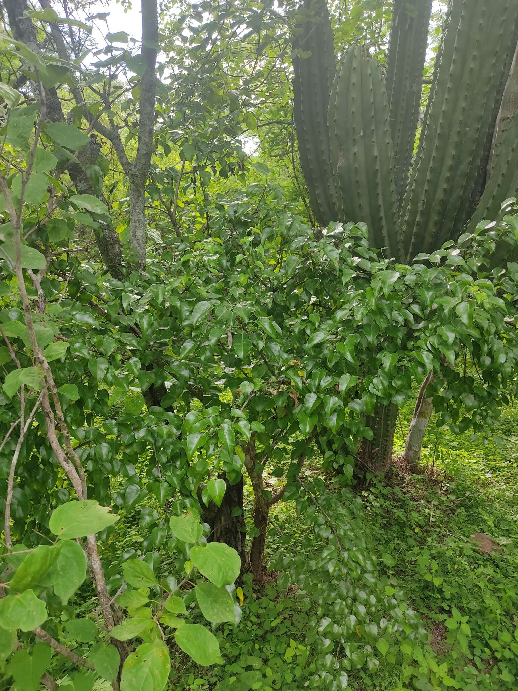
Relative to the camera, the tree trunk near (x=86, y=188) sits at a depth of 207.5 cm.
